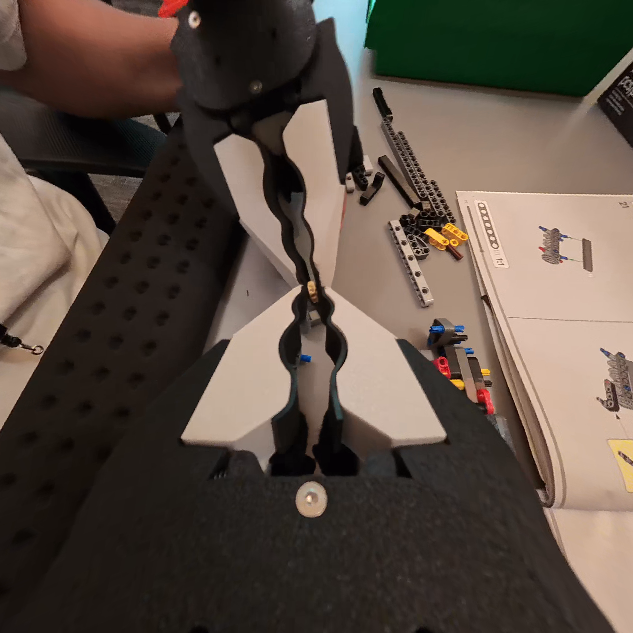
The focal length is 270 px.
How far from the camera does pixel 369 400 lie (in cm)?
7.3

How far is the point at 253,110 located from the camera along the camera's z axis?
142mm

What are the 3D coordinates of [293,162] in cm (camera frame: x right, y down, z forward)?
(-1.2, -8.1, 14.0)

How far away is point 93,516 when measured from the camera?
0.166 ft

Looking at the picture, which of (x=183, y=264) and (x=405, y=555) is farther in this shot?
(x=183, y=264)

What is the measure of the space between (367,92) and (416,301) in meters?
0.282

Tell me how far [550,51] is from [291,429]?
46.9 cm

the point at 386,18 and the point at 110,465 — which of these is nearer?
the point at 110,465

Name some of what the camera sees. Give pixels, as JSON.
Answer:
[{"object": "tan gear", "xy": [312, 291]}]

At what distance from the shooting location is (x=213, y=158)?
14.6cm

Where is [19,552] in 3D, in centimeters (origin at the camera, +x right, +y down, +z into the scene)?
(-15.1, 12.0, 13.5)

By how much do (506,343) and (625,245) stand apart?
169mm

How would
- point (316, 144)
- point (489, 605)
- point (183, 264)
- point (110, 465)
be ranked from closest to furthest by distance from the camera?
point (489, 605)
point (110, 465)
point (316, 144)
point (183, 264)

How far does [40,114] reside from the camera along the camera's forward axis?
1.057 feet

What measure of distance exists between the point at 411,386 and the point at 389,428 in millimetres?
17

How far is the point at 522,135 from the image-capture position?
0.301 metres

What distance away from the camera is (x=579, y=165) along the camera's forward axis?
28.4cm

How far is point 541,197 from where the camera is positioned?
265 mm
